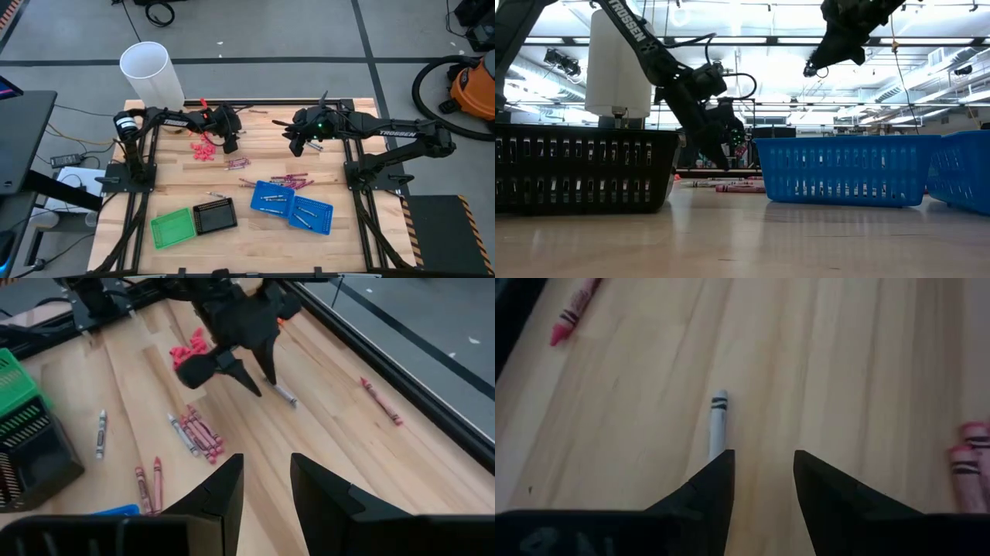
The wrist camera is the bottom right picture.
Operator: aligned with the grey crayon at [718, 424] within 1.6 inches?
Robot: Yes
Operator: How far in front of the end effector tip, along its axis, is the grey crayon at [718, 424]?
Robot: 33 millimetres
